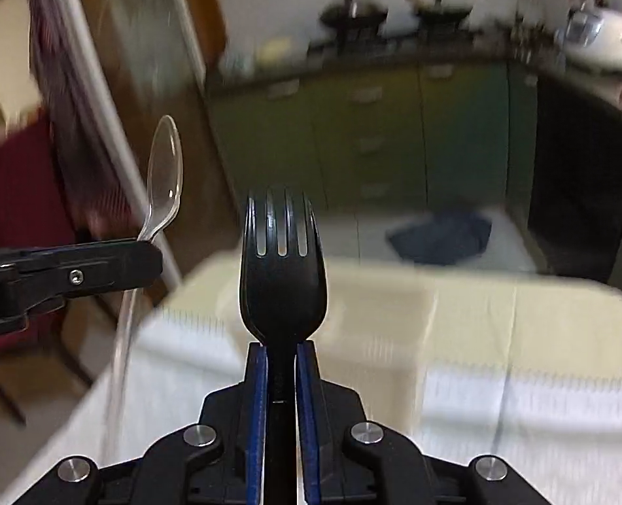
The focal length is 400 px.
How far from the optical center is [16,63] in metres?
1.93

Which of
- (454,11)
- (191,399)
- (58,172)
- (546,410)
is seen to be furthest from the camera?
(454,11)

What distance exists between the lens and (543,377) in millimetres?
347

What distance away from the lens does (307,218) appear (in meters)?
0.14

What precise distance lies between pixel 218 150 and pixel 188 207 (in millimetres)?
468

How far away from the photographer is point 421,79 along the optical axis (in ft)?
4.87

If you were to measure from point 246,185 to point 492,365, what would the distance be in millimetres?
1604

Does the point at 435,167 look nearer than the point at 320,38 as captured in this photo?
Yes

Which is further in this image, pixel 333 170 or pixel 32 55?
pixel 333 170

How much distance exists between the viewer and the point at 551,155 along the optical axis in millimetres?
1209

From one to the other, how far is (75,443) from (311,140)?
151.3cm

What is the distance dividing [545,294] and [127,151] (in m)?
0.99

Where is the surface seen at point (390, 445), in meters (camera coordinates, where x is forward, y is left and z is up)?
(0.077, -0.017, -0.040)

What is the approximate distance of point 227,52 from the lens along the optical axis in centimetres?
171.3

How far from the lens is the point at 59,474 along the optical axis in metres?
0.06

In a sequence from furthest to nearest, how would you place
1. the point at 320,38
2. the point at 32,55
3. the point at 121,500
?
the point at 320,38 > the point at 32,55 > the point at 121,500

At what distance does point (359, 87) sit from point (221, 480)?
163.4cm

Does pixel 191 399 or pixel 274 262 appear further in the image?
pixel 191 399

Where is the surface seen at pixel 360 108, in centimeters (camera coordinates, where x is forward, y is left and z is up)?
(157.7, -20.8, 59.0)

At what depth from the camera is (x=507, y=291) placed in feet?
1.50

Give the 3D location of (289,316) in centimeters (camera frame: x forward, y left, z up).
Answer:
(12.2, 0.6, -1.9)

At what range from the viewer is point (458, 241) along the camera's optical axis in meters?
1.71

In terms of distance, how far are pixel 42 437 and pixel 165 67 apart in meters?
1.46
